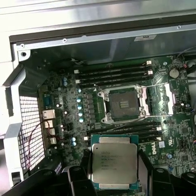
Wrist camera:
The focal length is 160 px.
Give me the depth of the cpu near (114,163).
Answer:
5.7 inches.
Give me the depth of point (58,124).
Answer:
13.3 inches.
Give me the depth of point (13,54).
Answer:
7.6 inches.
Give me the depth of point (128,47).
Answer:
10.3 inches.
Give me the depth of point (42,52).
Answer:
9.3 inches.
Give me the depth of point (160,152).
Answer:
13.1 inches.
